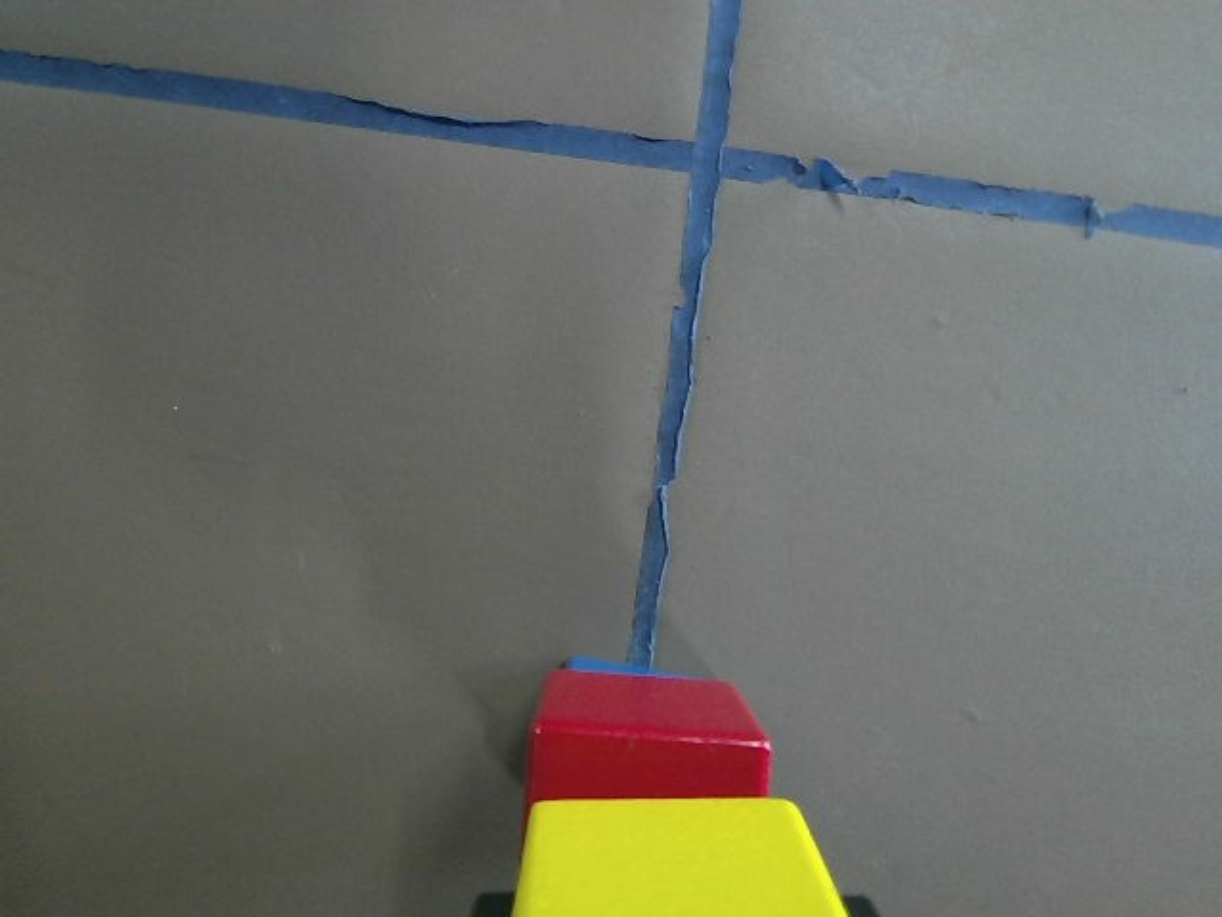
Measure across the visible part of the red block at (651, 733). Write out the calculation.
Actual size: about 5.0 cm
Edges: (532, 742), (758, 725)
Size in pixels = sqrt((758 - 532)^2 + (742 - 725)^2) = 227 px
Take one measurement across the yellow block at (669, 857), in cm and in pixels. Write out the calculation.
Actual size: about 4.8 cm
Edges: (524, 857), (820, 857)
Size in pixels = 820 - 524 = 296 px
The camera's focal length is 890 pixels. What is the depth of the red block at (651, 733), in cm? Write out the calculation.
Depth = focal length * actual size / size in pixels = 890 * 5.0 / 227 = 19.6 cm
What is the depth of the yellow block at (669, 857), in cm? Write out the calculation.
Depth = focal length * actual size / size in pixels = 890 * 4.8 / 296 = 14.4 cm
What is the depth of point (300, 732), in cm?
27.9
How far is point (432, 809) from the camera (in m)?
0.280
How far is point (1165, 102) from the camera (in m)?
0.287
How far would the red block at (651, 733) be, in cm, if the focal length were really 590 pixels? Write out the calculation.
Depth = focal length * actual size / size in pixels = 590 * 5.0 / 227 = 13.0 cm
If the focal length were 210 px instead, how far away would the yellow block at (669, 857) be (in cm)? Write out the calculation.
Depth = focal length * actual size / size in pixels = 210 * 4.8 / 296 = 3.4 cm
